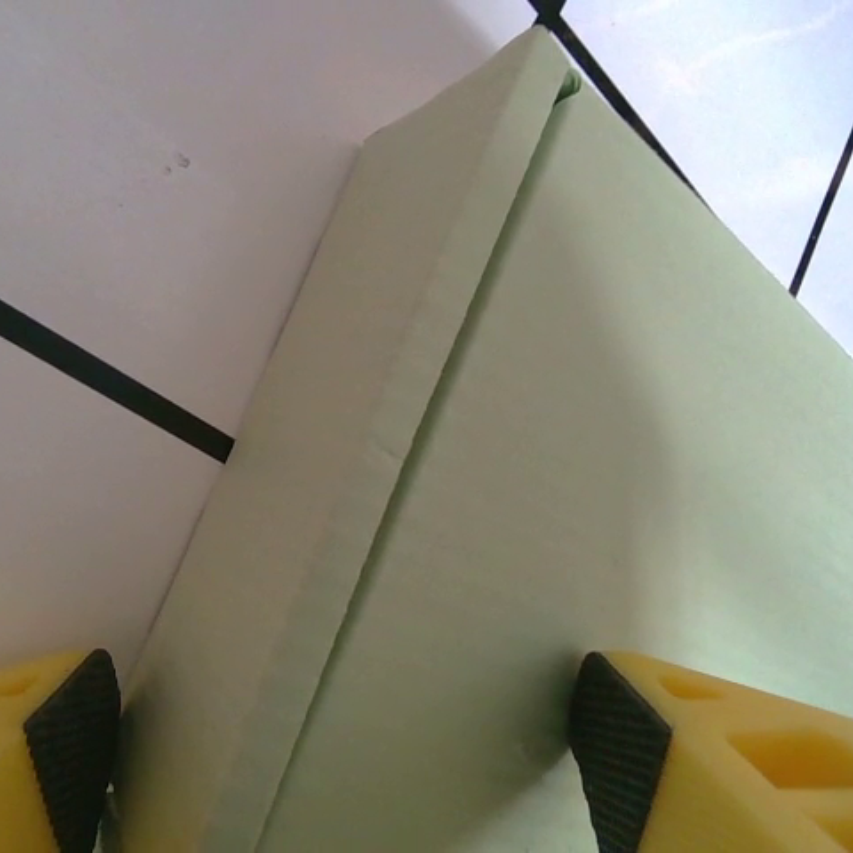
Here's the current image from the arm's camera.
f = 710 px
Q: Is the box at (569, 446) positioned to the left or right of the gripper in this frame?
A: Right
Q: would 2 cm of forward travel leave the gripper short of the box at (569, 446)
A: No
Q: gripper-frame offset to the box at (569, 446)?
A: Right: 2.8 cm, up: 3.1 cm and forward: 1.0 cm
